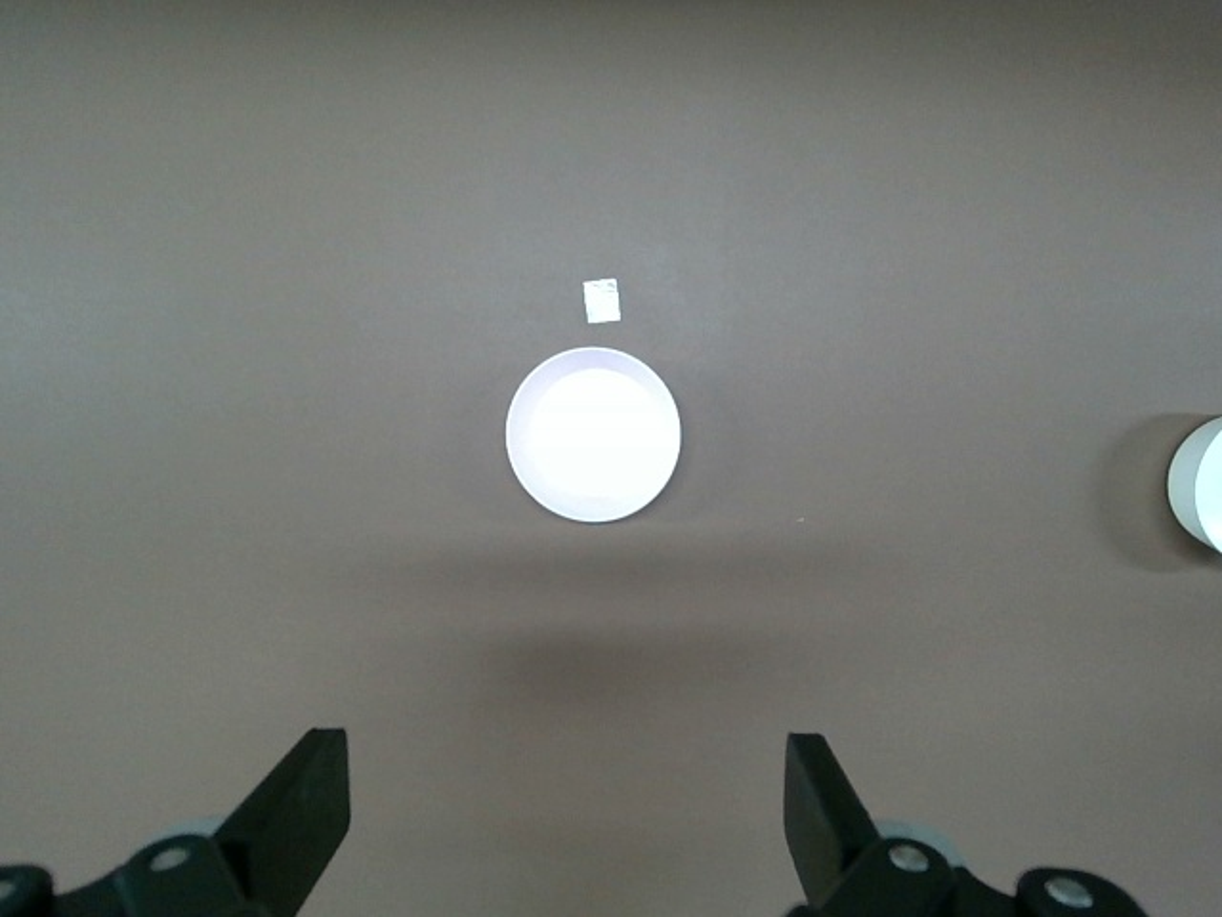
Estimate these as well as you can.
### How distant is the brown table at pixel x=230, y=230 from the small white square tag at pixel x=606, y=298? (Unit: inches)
10.9 in

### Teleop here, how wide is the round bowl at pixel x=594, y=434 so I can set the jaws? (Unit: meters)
0.126 m

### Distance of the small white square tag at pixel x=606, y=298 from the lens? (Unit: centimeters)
53.3 cm

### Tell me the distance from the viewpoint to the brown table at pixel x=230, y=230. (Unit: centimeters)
53.3 cm

